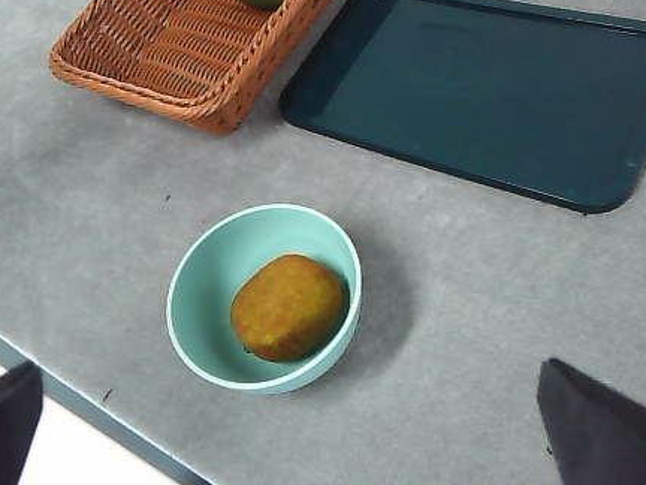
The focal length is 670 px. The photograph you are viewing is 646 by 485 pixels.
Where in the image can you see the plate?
(489, 89)

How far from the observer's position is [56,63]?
0.544 metres

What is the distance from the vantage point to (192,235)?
0.498 meters

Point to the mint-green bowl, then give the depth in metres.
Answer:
[201,291], 0.426 metres

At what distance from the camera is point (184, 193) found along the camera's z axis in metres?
0.520

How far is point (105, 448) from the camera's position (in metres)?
0.430

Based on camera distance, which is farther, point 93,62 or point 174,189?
point 93,62

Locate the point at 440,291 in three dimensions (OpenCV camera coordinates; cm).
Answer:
(7.3, 3.0, 42.7)

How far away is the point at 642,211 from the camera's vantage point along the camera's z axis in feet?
1.384

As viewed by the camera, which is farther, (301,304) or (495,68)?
(495,68)

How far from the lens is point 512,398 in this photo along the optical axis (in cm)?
38.4

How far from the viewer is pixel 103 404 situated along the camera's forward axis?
1.455ft

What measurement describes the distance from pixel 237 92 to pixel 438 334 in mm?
225

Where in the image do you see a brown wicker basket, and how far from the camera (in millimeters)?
(189, 27), 606 millimeters

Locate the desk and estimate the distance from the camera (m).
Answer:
(99, 190), 0.544 m

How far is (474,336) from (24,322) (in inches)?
12.68

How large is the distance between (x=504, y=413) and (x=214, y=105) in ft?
0.911

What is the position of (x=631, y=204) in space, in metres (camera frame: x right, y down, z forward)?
(0.189, -0.024, 0.426)

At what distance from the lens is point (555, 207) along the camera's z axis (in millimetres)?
438

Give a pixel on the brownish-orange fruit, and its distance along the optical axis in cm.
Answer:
(287, 306), 39.6 cm

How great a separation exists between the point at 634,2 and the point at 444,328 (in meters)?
0.294

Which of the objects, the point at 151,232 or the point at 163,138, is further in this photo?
the point at 163,138
